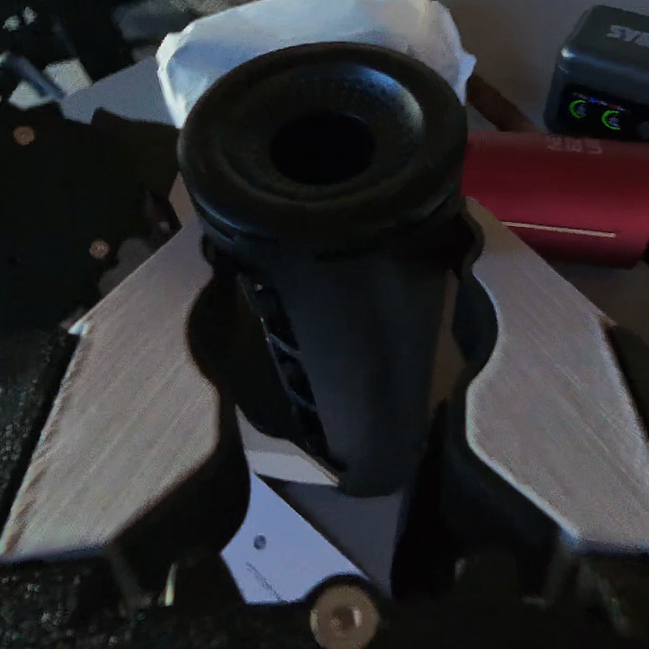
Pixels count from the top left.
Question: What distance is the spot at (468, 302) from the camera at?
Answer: around 10 centimeters

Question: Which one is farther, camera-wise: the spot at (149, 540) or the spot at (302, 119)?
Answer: the spot at (302, 119)

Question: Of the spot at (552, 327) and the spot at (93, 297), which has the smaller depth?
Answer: the spot at (552, 327)

